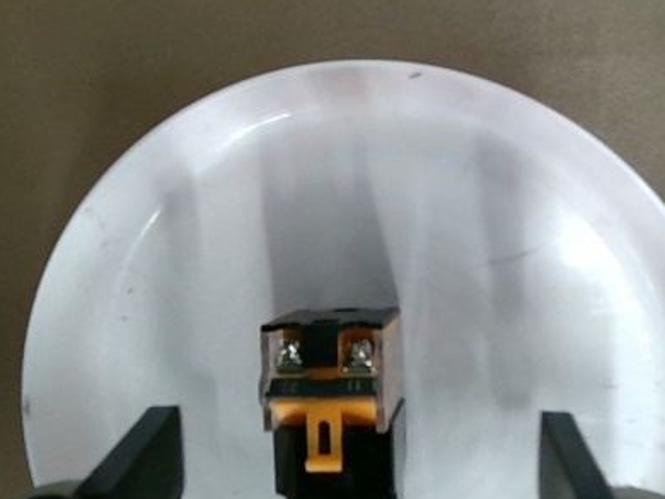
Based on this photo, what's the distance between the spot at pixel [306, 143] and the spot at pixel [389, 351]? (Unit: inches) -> Around 2in.
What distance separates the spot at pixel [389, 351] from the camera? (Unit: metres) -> Approximately 0.16m.
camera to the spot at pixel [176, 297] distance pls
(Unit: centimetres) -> Close to 19cm.
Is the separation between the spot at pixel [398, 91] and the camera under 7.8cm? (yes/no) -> No
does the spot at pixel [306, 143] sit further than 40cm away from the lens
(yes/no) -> No
